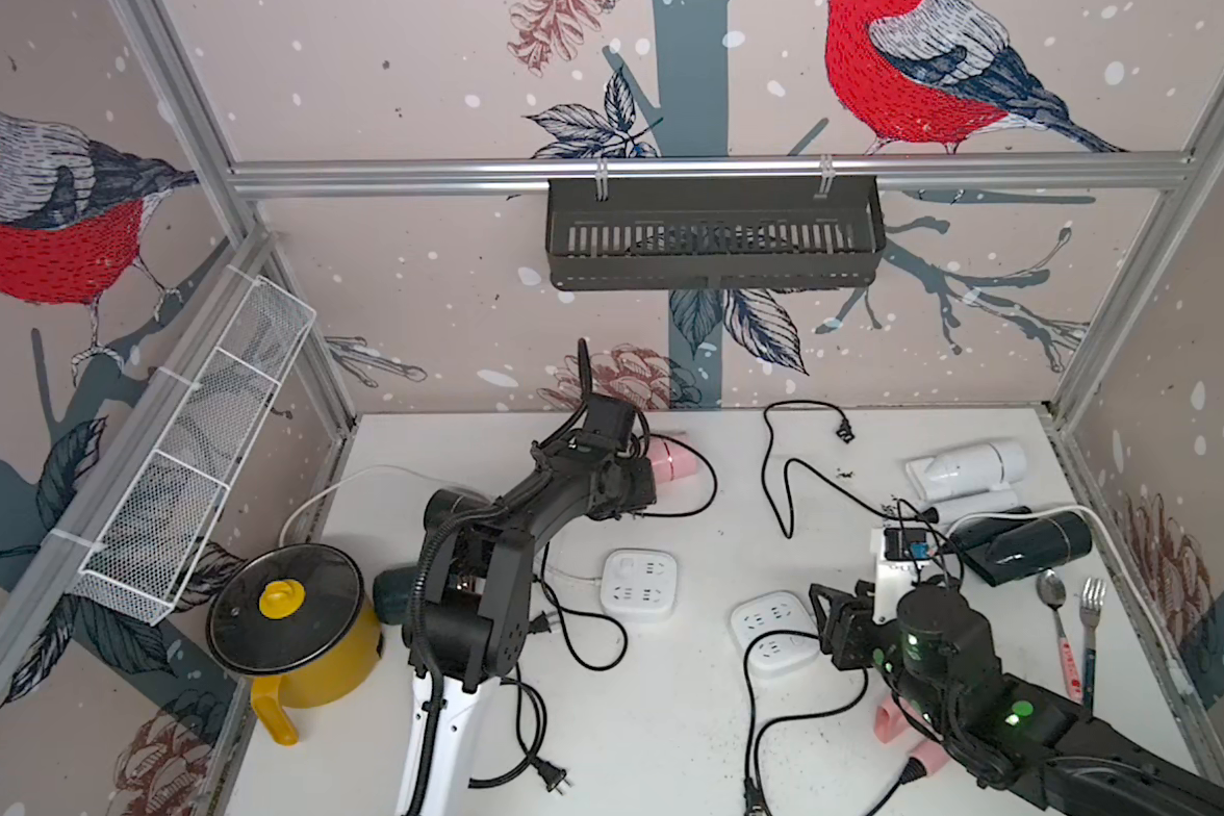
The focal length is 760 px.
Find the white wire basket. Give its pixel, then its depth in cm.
(141, 561), 73.2 cm
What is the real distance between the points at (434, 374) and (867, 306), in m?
0.686
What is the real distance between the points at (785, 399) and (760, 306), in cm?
17.3
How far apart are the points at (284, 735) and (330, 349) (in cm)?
59.4
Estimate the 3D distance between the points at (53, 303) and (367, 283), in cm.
42.5
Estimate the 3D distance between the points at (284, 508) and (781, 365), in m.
0.791
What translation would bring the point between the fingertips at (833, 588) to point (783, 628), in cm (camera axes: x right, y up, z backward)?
-3.3, -6.9, -13.0
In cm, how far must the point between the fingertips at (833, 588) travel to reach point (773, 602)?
16.9
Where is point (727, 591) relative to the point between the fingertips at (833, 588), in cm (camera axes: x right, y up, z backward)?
-9.9, -3.1, -18.2
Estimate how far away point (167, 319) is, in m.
0.869
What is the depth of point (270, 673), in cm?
82.6
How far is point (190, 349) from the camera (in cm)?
82.2
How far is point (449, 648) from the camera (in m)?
0.632
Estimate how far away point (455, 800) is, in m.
0.645
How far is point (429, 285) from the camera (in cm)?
109.0
